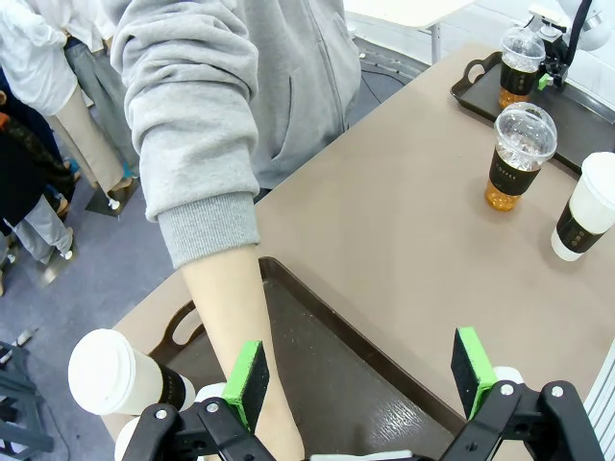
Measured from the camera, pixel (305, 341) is 44 centimetres away.
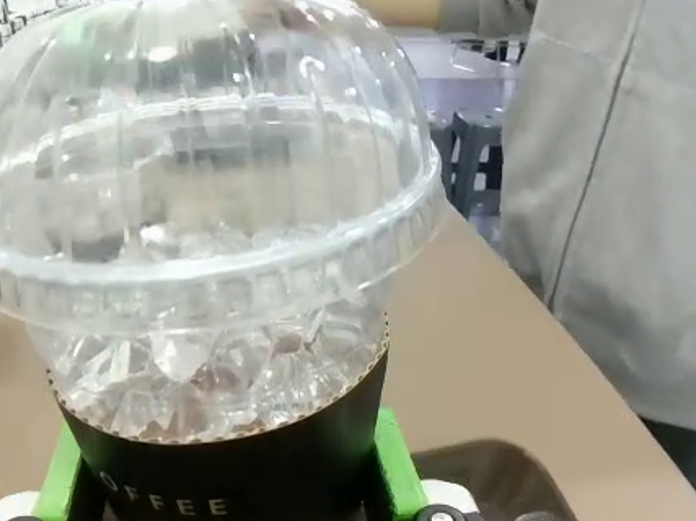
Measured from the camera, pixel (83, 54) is 8 centimetres away.
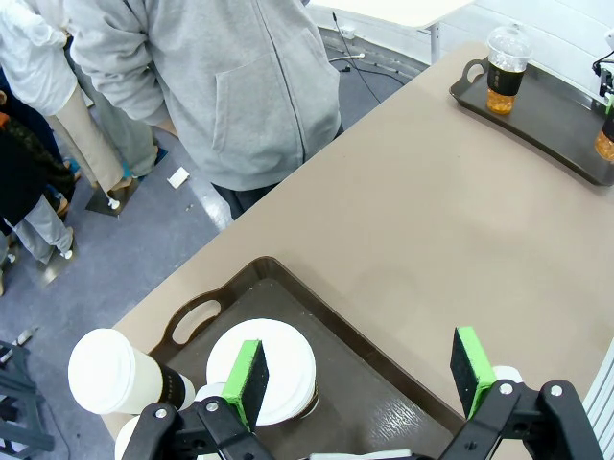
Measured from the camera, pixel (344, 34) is 258 centimetres away.
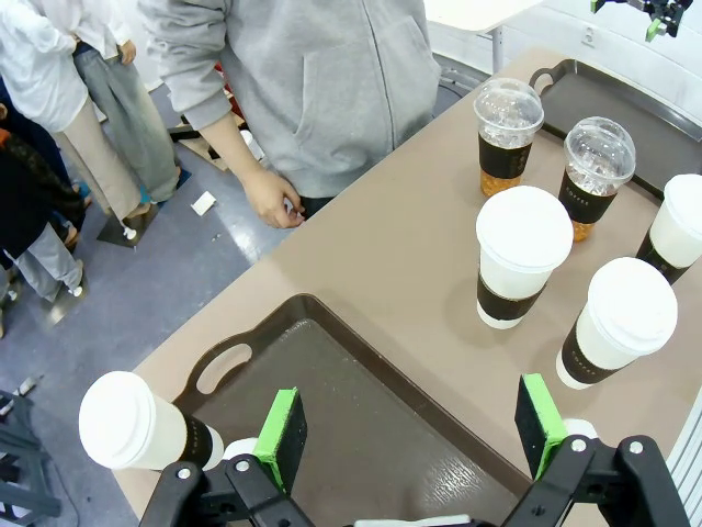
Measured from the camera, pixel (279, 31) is 48 centimetres away.
